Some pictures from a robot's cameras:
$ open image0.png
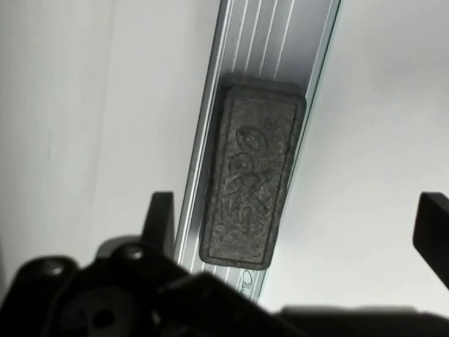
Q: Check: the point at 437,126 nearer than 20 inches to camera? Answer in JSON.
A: {"value": true}
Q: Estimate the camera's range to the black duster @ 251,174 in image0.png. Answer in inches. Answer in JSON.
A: {"value_in": 10.9}
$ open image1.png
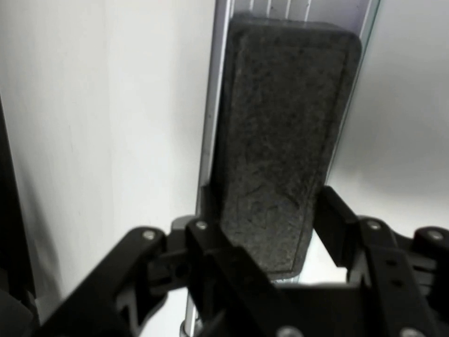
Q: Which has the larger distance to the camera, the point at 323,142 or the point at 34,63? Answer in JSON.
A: {"value": "point at 34,63"}
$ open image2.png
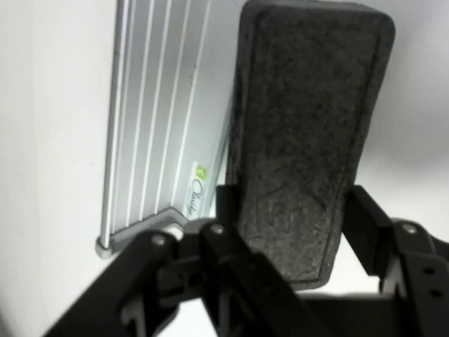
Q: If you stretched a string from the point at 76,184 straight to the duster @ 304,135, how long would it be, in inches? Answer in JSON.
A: {"value_in": 13.8}
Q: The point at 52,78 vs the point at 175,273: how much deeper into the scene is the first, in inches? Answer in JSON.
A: {"value_in": 11.4}
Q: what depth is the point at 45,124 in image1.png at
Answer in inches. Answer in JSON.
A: {"value_in": 25.8}
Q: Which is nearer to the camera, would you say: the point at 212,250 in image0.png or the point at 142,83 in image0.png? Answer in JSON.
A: {"value": "point at 212,250 in image0.png"}
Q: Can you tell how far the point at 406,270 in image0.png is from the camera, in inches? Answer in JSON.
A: {"value_in": 10.4}
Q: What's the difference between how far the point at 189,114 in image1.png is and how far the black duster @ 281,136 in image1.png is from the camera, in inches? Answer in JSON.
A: {"value_in": 5.5}
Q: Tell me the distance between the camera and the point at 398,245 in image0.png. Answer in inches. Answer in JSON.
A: {"value_in": 10.5}
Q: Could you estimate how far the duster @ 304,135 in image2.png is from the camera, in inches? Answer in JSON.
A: {"value_in": 5.6}
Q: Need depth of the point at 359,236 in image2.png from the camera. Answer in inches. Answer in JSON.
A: {"value_in": 5.8}
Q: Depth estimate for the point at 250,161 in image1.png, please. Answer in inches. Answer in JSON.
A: {"value_in": 5.8}
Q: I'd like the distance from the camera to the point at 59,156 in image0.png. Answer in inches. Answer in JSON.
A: {"value_in": 25.4}
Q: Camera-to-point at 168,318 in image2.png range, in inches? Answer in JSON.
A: {"value_in": 4.7}
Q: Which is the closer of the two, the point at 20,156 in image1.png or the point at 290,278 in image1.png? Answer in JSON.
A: {"value": "point at 290,278 in image1.png"}
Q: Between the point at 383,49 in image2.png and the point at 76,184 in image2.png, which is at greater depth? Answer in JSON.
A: {"value": "point at 76,184 in image2.png"}
